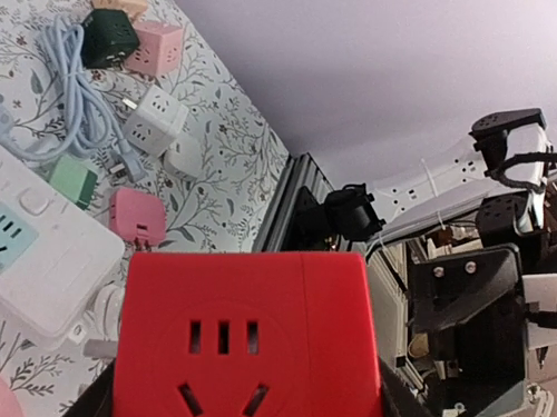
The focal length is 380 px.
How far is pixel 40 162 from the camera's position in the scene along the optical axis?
0.316m

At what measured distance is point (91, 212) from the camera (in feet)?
1.146

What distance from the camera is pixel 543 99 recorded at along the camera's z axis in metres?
0.634

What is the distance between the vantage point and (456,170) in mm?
536

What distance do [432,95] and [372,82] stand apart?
0.411ft

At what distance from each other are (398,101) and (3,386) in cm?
75.9

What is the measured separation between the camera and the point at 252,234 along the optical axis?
0.566 metres

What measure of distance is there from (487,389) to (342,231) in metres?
0.421

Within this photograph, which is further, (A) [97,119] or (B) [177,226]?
(B) [177,226]

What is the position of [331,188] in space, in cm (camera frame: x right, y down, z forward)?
(12.3, -4.6, 87.7)

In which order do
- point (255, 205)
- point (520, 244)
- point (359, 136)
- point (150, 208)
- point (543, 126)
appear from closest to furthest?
point (520, 244), point (150, 208), point (543, 126), point (255, 205), point (359, 136)

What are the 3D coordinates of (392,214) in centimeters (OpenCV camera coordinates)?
(18.0, 1.0, 58.4)

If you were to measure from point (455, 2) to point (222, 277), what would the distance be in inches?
27.79

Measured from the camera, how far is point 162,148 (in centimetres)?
42.2

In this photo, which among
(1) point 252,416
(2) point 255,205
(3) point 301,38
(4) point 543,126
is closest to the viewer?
(1) point 252,416

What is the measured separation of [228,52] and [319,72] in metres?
0.190

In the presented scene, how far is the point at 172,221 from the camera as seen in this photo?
440 mm

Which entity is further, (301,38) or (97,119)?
(301,38)

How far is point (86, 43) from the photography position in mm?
381

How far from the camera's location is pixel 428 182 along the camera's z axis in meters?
0.553

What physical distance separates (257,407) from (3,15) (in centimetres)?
46.3

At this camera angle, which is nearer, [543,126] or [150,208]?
[150,208]

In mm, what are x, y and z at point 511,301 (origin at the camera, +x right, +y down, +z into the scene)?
(145, 59, 202)
